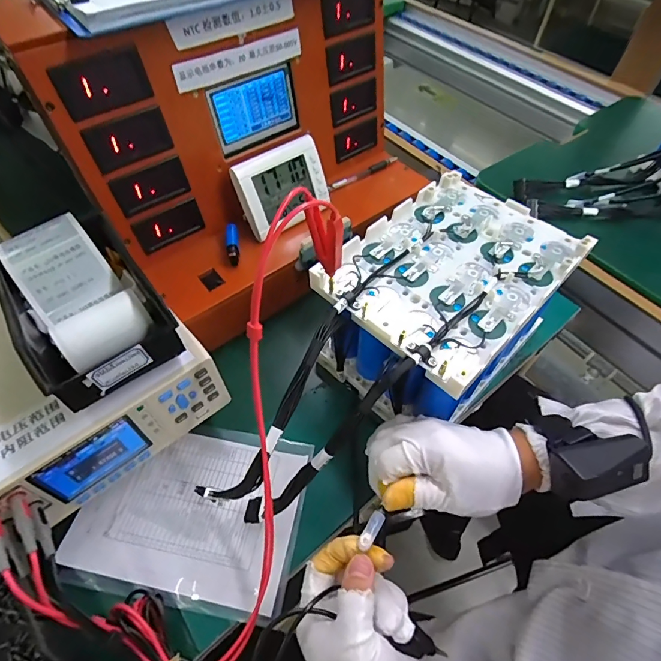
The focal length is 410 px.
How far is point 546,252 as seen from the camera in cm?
41.0

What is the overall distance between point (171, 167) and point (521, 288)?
0.383m

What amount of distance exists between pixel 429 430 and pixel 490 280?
158 millimetres

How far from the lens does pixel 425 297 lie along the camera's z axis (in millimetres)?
379

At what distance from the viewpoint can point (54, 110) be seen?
1.168 feet

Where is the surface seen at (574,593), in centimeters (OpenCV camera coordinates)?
(21.0, 22.6, 34.8)

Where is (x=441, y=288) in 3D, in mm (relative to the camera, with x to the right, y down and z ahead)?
(105, -40, 385)

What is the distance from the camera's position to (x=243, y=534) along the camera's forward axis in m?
0.397

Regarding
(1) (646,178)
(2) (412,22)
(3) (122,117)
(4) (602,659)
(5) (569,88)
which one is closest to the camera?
(4) (602,659)

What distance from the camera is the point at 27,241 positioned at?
1.215 feet

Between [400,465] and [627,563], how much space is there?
0.630 ft

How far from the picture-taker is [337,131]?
54.8 centimetres

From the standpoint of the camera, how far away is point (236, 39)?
0.413 metres

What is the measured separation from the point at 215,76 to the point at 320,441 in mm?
399

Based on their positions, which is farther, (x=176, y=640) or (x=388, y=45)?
(x=388, y=45)

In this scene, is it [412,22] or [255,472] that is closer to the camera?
[255,472]

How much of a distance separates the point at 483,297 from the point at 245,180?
0.956 feet

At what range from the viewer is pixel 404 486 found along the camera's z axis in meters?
0.314

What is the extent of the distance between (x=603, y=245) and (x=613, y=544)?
45.9cm

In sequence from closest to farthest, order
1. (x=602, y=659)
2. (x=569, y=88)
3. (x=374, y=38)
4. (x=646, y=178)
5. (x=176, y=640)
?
1. (x=602, y=659)
2. (x=176, y=640)
3. (x=374, y=38)
4. (x=646, y=178)
5. (x=569, y=88)

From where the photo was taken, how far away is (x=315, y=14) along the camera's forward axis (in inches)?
17.25

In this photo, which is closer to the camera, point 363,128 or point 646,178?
point 363,128

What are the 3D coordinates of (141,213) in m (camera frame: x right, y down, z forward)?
(-0.210, -0.131, 0.452)
